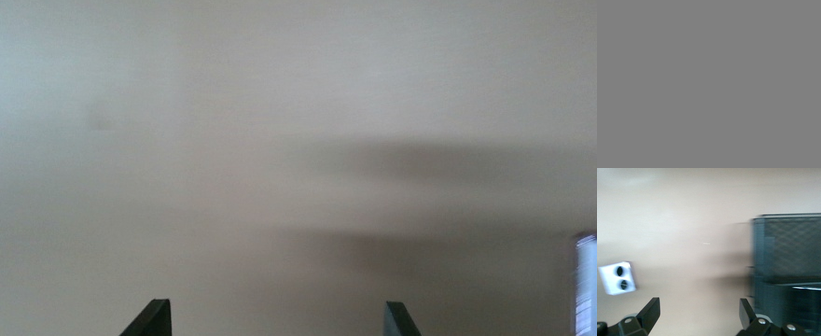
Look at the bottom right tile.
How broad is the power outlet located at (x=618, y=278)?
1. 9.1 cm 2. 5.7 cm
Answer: 1
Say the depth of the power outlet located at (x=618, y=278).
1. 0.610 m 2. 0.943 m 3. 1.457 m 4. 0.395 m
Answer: 4
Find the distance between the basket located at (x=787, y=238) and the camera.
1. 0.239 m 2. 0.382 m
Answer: 2
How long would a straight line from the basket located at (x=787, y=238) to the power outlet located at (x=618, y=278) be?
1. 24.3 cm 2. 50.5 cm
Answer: 2
